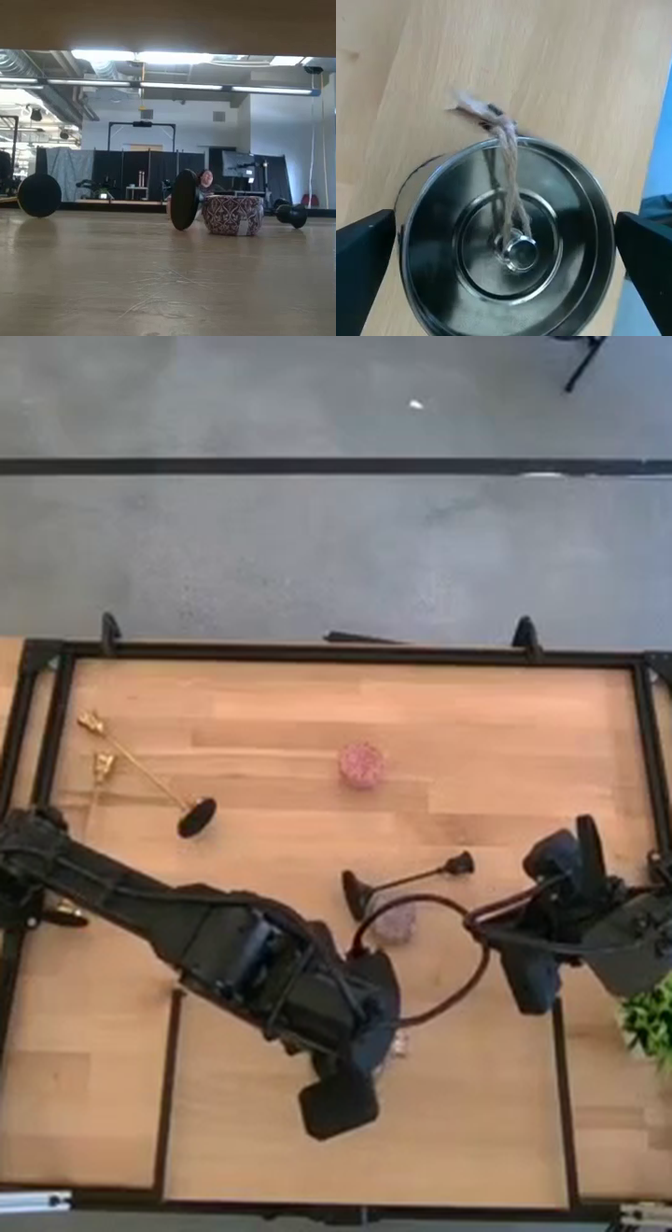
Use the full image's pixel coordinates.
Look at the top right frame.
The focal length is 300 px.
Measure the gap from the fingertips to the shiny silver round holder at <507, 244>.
About 1.0 cm

